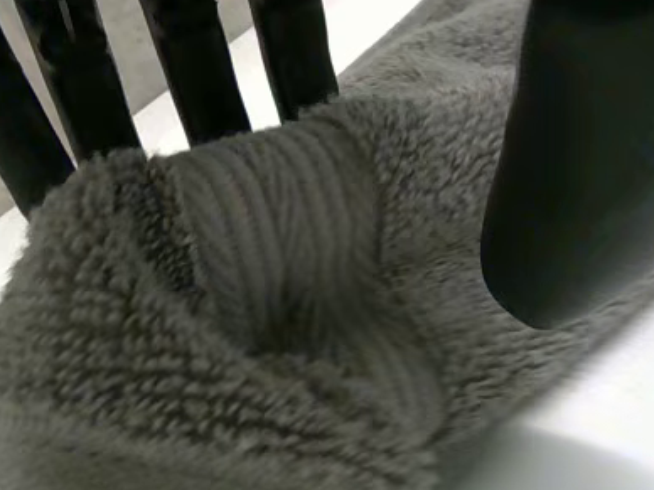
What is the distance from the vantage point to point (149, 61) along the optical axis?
0.668 metres

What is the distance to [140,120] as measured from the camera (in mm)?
628

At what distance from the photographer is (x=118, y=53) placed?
2.124 feet

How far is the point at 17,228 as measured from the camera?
1.711 ft

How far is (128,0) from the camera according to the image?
649 mm
